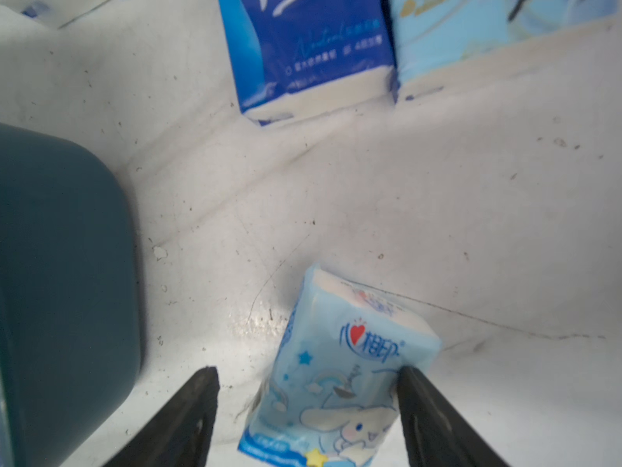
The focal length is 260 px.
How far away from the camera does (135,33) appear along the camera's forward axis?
0.407 ft

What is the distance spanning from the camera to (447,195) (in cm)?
10.3

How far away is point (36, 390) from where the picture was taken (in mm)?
90

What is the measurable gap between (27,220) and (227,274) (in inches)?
2.89

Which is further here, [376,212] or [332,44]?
[376,212]

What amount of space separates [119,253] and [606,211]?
200 mm

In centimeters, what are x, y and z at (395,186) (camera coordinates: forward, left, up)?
(10.7, -3.4, 1.8)

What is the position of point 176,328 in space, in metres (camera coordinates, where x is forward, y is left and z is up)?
(0.144, 0.074, -0.049)

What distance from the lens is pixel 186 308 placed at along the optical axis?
14.1 cm

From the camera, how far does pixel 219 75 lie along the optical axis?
0.384 feet

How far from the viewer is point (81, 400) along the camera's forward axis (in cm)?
10.9

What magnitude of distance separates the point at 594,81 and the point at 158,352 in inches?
8.74

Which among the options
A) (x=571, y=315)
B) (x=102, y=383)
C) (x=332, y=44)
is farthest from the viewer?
(x=102, y=383)

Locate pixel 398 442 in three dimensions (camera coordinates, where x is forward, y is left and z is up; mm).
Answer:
(122, -41, -91)

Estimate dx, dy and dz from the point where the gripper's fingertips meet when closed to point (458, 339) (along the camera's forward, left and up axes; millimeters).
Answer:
(14, -62, 10)

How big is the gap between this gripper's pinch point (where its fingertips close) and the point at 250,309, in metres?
0.049

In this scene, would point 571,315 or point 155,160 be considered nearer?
point 571,315

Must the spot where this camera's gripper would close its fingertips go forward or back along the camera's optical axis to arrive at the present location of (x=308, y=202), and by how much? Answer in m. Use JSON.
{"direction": "forward", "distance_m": 0.021}

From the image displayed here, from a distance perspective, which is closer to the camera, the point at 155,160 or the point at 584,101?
the point at 584,101

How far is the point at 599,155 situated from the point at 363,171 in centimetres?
7.9

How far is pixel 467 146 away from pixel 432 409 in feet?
0.277

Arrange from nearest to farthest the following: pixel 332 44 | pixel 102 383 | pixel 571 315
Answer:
pixel 332 44 → pixel 571 315 → pixel 102 383

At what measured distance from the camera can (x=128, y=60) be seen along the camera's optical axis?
0.127 metres

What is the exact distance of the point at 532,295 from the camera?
0.330 feet

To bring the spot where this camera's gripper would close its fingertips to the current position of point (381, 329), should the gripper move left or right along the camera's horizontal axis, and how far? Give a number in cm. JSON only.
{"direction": "right", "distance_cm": 2.3}

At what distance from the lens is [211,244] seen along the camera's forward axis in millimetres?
131

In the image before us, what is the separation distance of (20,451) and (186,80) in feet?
0.471
